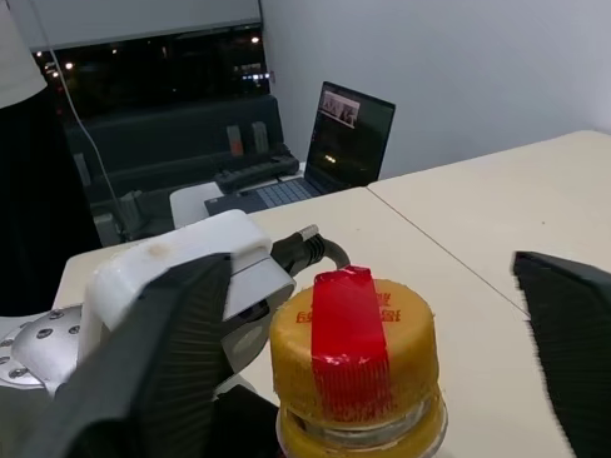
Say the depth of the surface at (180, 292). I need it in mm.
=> Depth: 77 millimetres.
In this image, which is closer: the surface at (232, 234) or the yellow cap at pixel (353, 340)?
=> The yellow cap at pixel (353, 340) is closer.
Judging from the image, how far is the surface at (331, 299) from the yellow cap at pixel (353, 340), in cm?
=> Around 1.2 centimetres.
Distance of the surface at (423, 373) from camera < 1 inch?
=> no
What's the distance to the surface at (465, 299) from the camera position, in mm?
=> I'd say 412 millimetres.
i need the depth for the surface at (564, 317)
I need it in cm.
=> About 8.2 centimetres.
